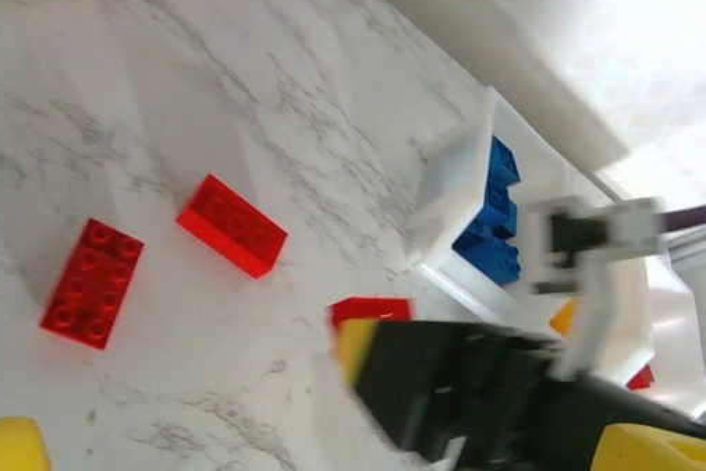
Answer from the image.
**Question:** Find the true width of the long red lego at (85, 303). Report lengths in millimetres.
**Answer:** 30 millimetres.

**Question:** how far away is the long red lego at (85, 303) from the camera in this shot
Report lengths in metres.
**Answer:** 0.264 metres.

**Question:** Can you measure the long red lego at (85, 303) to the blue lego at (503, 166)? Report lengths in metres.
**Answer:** 0.350 metres.

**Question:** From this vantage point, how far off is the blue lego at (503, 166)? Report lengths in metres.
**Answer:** 0.459 metres.

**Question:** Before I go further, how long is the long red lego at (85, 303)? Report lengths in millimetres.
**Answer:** 61 millimetres.

